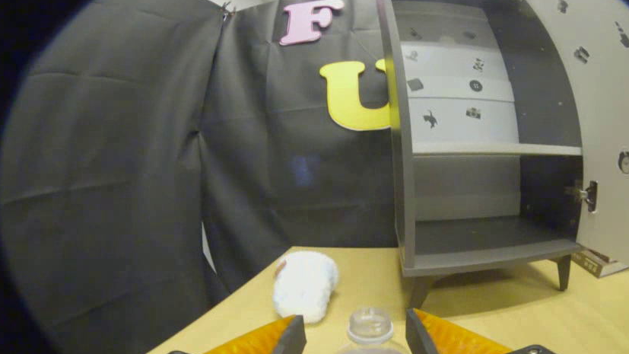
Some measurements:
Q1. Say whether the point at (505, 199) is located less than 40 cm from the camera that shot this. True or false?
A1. false

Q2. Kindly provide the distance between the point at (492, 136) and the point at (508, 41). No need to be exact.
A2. Straight line: 37 cm.

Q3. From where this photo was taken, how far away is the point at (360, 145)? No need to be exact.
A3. The camera is 82 cm from the point at (360, 145).

